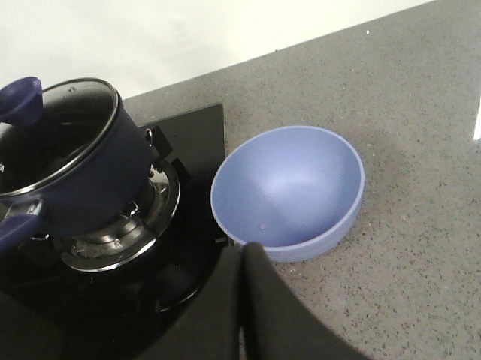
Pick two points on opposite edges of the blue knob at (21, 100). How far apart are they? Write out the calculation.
Actual size ~ 5.3 cm
Opposite edges: (21, 78), (21, 127)
Size in the image = 127 - 78 = 49 px
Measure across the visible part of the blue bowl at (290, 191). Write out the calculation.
Actual size ~ 14.8 cm
Opposite edges: (225, 158), (354, 221)
Size in the image = sqrt((354 - 225)**2 + (221 - 158)**2) = 144 px
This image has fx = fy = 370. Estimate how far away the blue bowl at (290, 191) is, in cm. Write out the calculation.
Depth = focal length * actual size / size in the image = 370 * 14.8 / 144 = 38.0 cm
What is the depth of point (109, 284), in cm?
42.0
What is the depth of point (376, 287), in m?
0.33
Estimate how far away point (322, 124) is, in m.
0.49
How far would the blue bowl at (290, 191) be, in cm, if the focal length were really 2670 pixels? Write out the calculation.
Depth = focal length * actual size / size in the image = 2670 * 14.8 / 144 = 274.4 cm
